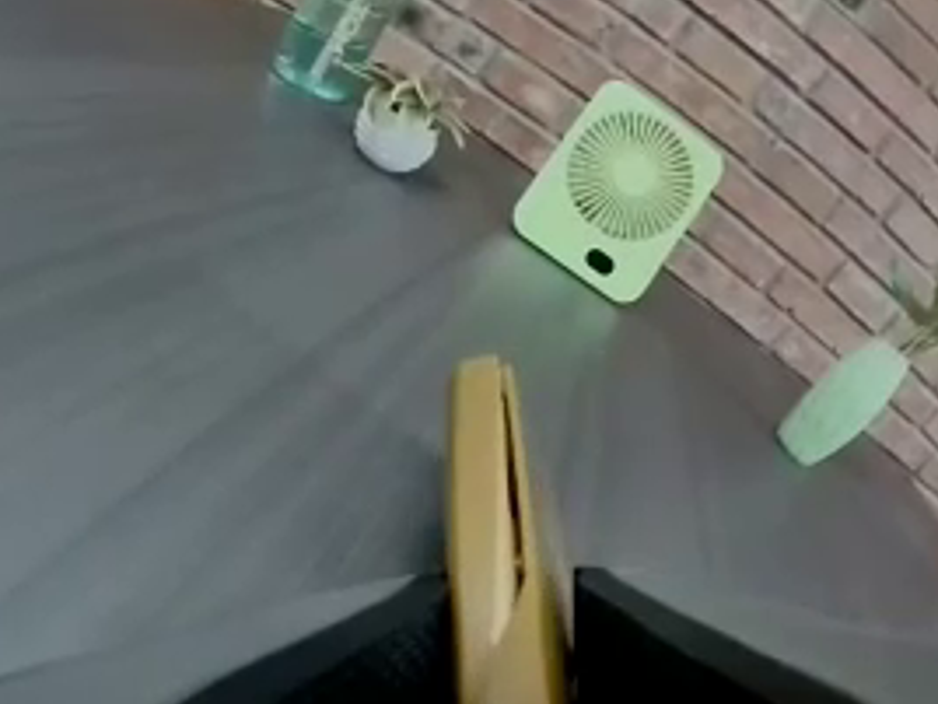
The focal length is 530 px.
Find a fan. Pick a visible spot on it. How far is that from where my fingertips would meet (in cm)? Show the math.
Where the fingertips would meet: pixel (564, 557), depth ≈ 11.0 cm
Fan: pixel (617, 187), depth ≈ 45.1 cm
Forward = object depth − fingertip depth = 45.1 − 11.0 = 34.1 cm
Right of the fingertips ≈ 7.1 cm
Down from the fingertips ≈ -16.5 cm
Straight-line distance = √(forward² + right² + down²) = √(34.1² + 7.1² + (-16.5)²) = 38.5 cm
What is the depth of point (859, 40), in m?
0.576
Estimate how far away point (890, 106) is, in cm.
59.5
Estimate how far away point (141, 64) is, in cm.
28.8
